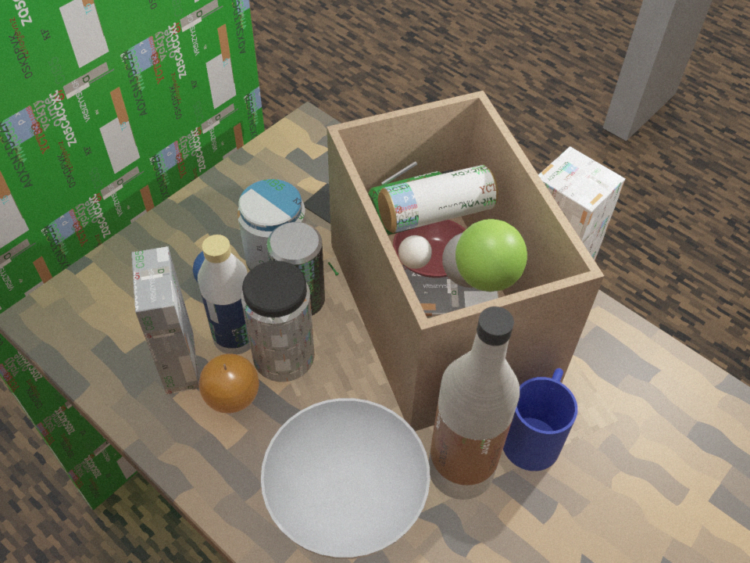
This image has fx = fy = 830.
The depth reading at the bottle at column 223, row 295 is 36.7 inches.
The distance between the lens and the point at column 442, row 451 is 33.8 inches.
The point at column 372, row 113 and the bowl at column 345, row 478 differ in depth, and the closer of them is the bowl at column 345, row 478.
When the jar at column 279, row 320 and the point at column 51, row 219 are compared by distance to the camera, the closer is the jar at column 279, row 320.
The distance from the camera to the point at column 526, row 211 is 37.6 inches.
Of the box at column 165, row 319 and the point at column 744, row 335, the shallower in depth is the box at column 165, row 319.
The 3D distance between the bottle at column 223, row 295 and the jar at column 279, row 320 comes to 3.0 inches.
